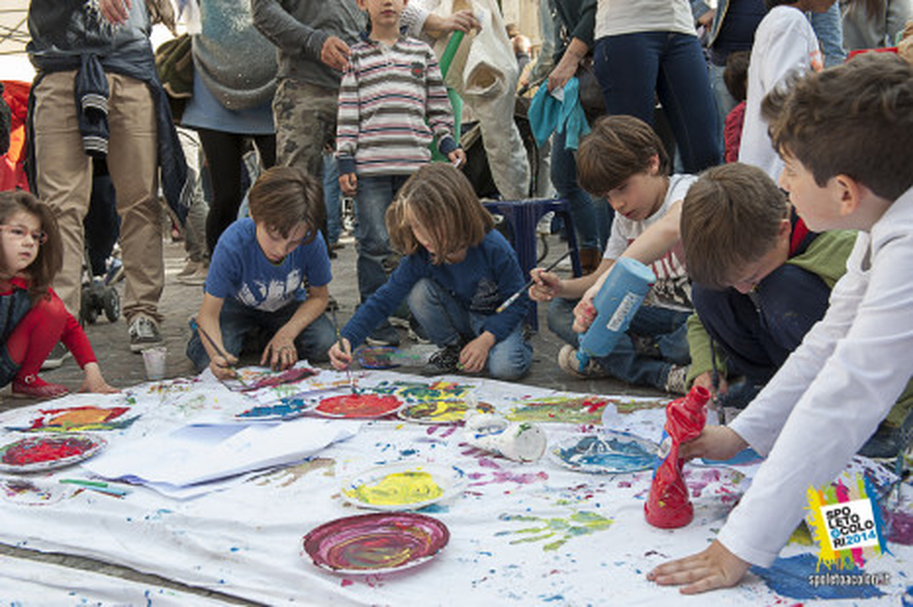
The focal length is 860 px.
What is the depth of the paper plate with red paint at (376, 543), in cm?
176.4
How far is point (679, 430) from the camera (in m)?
1.785
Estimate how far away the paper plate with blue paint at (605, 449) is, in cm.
222.5
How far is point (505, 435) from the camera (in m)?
2.242
